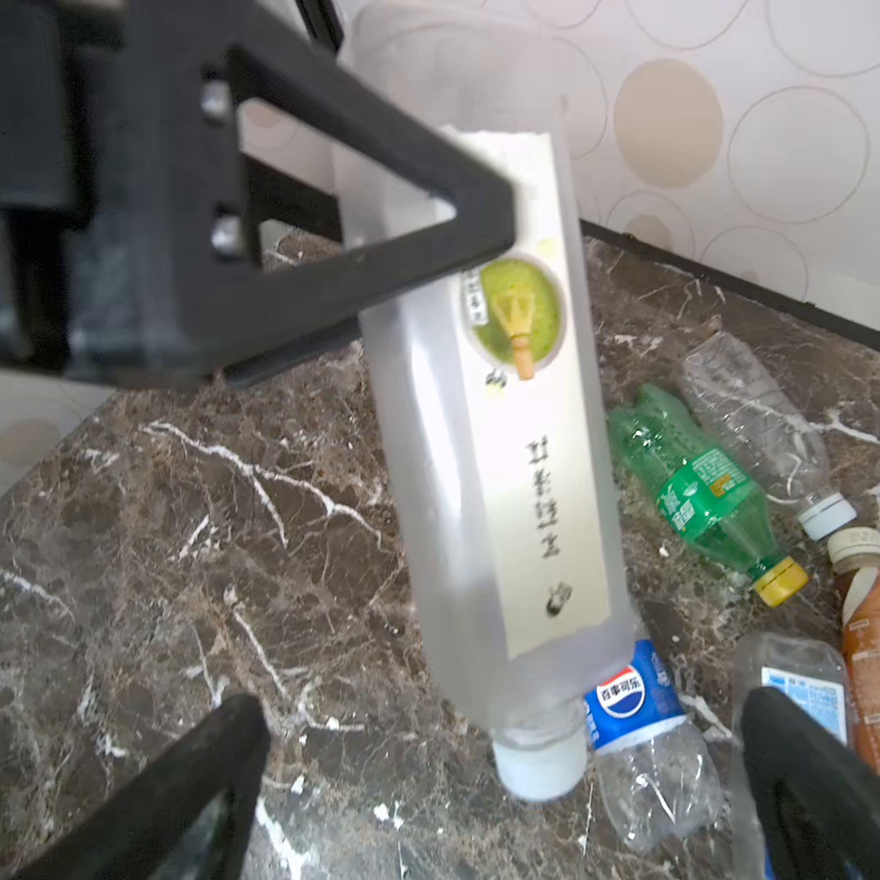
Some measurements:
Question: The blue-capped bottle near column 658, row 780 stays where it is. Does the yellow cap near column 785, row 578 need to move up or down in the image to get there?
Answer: down

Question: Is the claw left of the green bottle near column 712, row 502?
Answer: yes

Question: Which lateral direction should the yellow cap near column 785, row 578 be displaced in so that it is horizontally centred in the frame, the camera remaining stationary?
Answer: left

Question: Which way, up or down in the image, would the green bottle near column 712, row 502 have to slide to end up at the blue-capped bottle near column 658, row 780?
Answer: down

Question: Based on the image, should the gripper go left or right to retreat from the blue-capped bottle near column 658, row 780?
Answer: left

